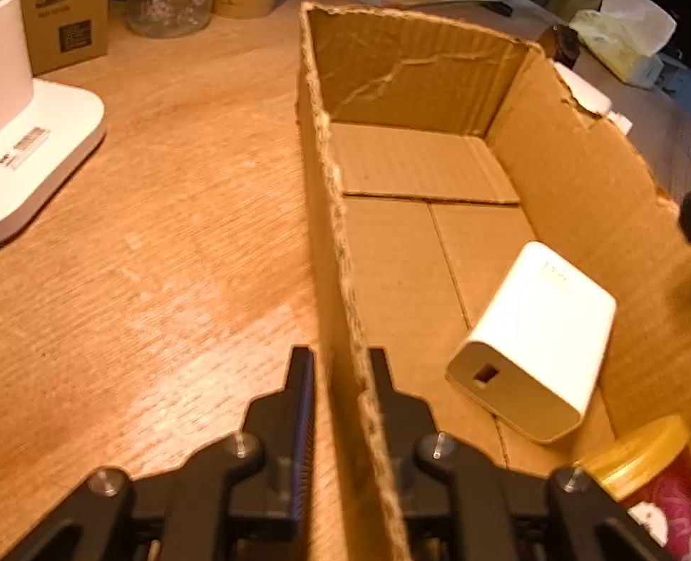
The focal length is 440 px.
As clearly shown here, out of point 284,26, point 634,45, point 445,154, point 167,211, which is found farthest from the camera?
point 634,45

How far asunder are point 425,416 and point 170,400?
2.94 inches

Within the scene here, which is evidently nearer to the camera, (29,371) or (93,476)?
(93,476)

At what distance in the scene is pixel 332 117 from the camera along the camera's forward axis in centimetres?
21.2

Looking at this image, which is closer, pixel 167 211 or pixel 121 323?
pixel 121 323

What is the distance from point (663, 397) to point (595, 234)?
7.3cm

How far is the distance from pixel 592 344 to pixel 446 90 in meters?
0.147

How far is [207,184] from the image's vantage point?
0.174 meters

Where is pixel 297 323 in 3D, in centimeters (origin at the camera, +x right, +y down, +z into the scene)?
(-1.6, 1.4, 14.7)

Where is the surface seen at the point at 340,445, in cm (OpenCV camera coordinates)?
(-0.1, 4.6, 11.5)

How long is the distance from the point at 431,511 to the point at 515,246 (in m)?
0.148

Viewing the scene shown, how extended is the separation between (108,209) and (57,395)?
7.8cm

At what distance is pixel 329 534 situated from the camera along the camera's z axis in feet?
0.357

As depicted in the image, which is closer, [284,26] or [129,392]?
[129,392]

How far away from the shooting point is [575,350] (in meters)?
0.127

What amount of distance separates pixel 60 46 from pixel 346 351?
24.7 cm

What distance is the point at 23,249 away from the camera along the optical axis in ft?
0.430

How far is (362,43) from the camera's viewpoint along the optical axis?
182mm

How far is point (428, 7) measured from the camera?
397mm

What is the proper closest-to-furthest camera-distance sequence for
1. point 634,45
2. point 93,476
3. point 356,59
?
point 93,476 < point 356,59 < point 634,45

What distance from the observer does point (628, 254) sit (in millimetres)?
144

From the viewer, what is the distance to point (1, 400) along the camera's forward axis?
0.100 metres

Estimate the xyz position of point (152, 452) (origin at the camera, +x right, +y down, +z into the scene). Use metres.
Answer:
(-0.054, 0.050, 0.109)
